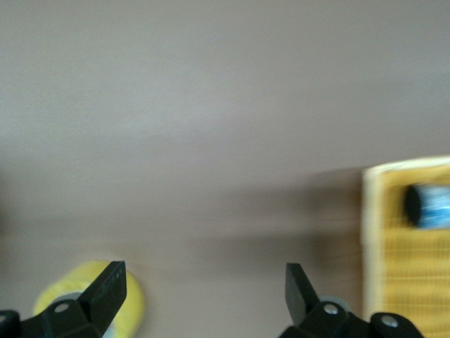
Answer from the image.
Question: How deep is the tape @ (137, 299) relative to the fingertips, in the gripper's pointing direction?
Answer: 6 inches

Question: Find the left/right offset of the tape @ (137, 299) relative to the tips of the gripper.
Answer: left by 4 inches

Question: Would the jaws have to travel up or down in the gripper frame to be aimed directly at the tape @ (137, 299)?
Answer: down

